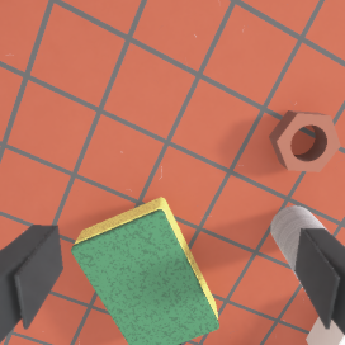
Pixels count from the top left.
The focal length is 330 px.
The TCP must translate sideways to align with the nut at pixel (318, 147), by 96 mm to the right.
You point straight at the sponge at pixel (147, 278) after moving 26 mm to the left and 73 mm down.
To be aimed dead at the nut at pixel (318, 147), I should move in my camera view up.
